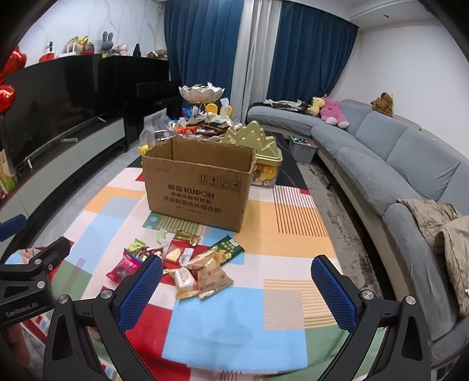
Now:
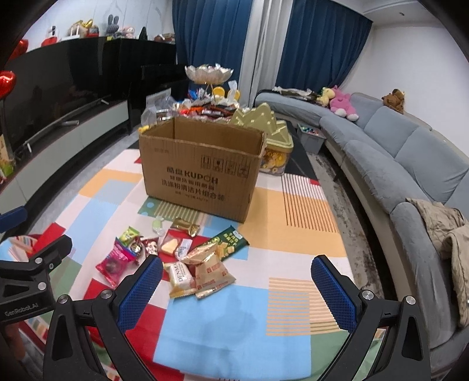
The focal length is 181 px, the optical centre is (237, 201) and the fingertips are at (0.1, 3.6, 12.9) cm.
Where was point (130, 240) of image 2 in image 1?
[137, 250]
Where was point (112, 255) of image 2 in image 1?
[122, 264]
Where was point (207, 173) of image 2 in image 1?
[205, 189]
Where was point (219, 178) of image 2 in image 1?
[215, 193]
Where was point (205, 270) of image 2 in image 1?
[206, 273]
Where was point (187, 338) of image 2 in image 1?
[192, 335]
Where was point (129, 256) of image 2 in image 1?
[137, 264]
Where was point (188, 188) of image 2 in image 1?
[188, 202]
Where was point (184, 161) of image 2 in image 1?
[184, 179]
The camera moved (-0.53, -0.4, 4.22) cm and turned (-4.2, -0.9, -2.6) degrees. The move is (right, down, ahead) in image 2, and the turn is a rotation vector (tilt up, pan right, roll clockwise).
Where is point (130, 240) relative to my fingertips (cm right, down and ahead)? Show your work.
In image 1: (137, 250)
Lens distortion: too large to triangulate
Depth ≈ 28.7 cm
Right of the camera ≈ -19.7 cm
Down from the camera ≈ 7.1 cm
Offset = (right, down, depth) − fingertips = (-19.7, 7.1, 28.7) − (0.1, 3.6, 12.9) = (-19.8, 3.5, 15.8) cm
Between the fingers? no
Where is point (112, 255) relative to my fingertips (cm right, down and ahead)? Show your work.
In image 1: (122, 264)
Lens distortion: too large to triangulate
Depth ≈ 23.1 cm
Right of the camera ≈ -20.2 cm
Down from the camera ≈ 8.7 cm
Offset = (right, down, depth) − fingertips = (-20.2, 8.7, 23.1) − (0.1, 3.6, 12.9) = (-20.3, 5.1, 10.2) cm
Between the fingers? no
